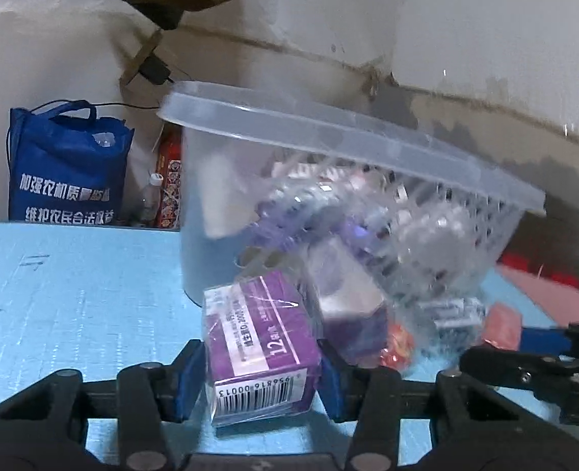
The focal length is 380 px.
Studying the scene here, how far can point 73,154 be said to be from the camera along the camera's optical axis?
629 millimetres

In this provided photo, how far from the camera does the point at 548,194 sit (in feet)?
2.893

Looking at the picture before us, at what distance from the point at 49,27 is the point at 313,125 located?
29.96 inches

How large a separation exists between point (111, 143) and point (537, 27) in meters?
1.228

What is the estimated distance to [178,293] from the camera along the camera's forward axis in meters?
0.251

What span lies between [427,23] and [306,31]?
488mm

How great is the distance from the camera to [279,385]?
0.130 metres

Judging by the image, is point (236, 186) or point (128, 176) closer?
point (236, 186)

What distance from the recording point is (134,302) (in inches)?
8.92

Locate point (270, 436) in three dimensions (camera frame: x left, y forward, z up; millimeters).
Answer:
(8, 159, -93)

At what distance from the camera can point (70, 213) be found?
663 millimetres

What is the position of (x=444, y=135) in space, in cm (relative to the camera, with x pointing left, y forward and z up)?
(-51.5, 115.5, 33.3)

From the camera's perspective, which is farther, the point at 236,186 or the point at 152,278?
the point at 152,278

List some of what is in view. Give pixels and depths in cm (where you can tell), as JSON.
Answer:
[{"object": "purple box", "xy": [260, 349], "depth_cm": 13.7}, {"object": "blue shopping bag", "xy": [67, 170], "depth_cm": 63.2}, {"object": "clear plastic basket", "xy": [335, 139]}, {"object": "blue table", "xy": [28, 308], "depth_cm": 18.9}]

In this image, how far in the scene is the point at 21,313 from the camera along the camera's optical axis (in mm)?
183

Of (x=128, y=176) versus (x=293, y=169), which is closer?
(x=293, y=169)

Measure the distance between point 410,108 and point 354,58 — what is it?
262mm

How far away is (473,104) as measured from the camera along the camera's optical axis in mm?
1067
